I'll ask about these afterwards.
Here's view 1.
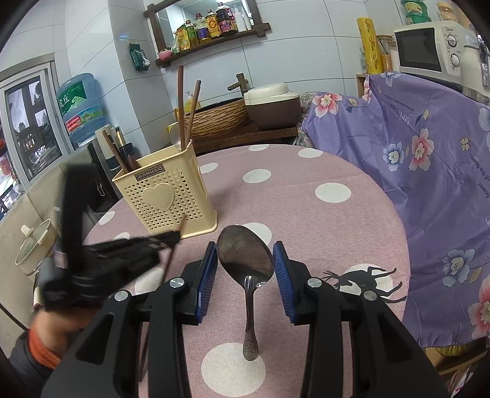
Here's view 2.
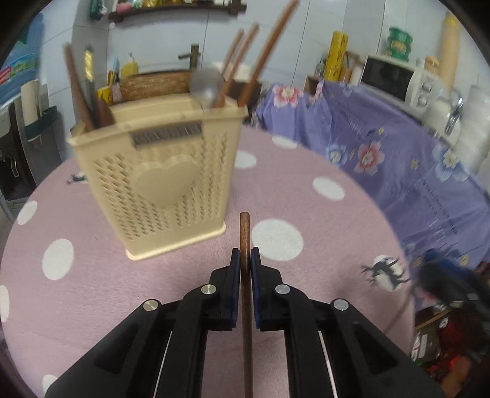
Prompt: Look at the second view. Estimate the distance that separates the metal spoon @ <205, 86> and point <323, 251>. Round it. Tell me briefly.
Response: approx 10 inches

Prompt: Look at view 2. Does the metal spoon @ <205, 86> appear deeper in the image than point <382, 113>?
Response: no

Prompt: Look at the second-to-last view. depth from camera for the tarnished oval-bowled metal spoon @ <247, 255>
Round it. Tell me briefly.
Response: Roughly 4 inches from the viewpoint.

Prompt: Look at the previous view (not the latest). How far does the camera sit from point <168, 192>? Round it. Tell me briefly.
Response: It's about 11 inches away.

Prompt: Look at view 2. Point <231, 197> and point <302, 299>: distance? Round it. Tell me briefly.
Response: Somewhere around 9 inches.

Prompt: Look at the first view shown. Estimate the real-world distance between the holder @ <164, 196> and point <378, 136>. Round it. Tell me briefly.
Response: Close to 34 inches.

